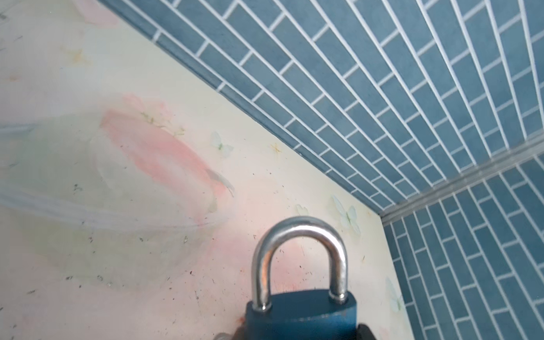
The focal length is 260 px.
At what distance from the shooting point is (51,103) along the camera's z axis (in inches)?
11.74

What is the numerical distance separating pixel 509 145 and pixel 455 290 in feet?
1.254

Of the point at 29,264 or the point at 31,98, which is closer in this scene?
the point at 29,264

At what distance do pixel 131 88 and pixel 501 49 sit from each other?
62.8 centimetres

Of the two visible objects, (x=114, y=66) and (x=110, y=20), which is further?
(x=110, y=20)

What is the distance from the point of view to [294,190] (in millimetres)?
527

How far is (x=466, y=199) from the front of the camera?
2.258 feet

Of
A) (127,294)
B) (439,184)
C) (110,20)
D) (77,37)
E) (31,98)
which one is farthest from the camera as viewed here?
(439,184)

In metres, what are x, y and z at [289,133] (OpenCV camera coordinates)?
(0.043, -0.076, 0.616)

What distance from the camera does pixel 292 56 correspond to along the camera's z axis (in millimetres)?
489

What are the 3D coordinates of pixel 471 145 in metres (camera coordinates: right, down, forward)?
(0.517, -0.058, 0.629)

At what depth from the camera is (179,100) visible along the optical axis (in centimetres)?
42.7

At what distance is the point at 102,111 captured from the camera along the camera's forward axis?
0.331 metres

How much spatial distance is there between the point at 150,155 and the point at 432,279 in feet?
2.427

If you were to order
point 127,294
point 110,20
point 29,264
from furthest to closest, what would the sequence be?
point 110,20
point 127,294
point 29,264

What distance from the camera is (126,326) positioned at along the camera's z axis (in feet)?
0.789

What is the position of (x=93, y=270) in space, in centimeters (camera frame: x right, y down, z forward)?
(-15.6, 8.3, 24.7)

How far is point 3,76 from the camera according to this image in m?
0.282

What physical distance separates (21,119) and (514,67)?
75.4 centimetres

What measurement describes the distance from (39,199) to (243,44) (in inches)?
14.06

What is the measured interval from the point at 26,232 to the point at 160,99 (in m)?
0.224

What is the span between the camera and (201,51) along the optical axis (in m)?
0.494

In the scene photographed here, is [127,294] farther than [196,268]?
No
